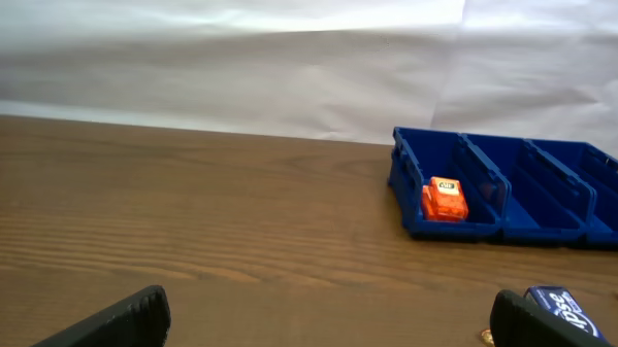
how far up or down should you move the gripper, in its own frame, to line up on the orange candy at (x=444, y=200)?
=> down by 115 mm
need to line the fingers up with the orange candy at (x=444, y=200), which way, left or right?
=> right
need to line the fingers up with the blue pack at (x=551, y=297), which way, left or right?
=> right
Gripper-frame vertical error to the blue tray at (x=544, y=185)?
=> down by 120 mm
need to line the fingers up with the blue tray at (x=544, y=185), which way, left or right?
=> right
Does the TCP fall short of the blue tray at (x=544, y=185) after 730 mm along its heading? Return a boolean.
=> false
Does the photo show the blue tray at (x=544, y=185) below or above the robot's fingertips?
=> above
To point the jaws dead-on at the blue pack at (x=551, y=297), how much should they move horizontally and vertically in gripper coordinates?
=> right by 197 mm and down by 150 mm
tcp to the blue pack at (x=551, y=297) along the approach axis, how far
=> 166 mm
